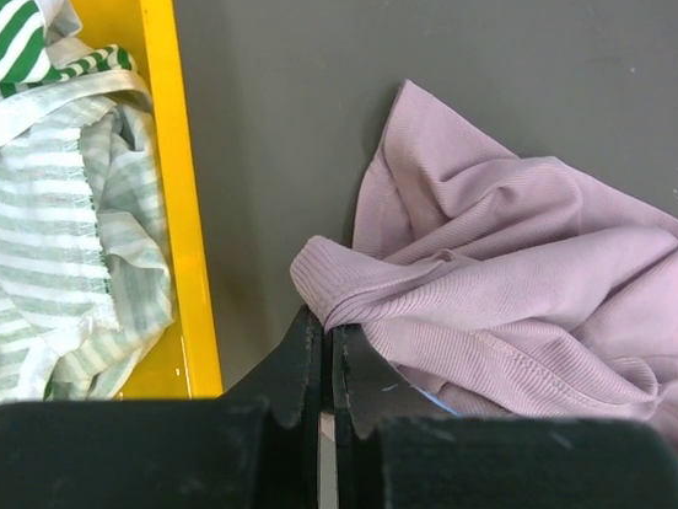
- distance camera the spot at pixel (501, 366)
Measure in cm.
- The depth is 19.1 cm.
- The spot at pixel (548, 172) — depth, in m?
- 0.245 m, roughly.
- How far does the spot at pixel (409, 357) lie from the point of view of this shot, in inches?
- 6.7 in or so.
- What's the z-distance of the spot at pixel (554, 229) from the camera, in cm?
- Somewhere near 24.8 cm.
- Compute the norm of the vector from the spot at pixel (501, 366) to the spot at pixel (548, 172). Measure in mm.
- Approximately 109 mm.
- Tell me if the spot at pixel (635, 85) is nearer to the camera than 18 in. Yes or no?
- yes
